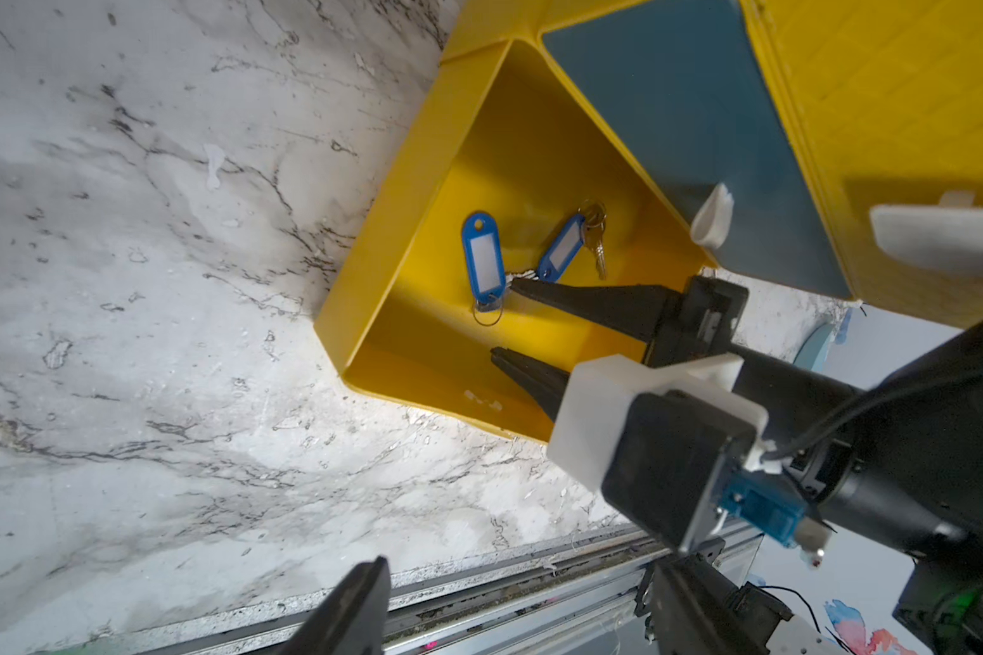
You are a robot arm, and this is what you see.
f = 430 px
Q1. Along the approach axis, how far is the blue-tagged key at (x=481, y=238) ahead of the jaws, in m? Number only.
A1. 0.174

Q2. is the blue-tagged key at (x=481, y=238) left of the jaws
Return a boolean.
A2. true

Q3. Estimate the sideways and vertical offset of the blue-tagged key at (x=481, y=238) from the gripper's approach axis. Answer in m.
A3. left by 0.021, up by 0.027

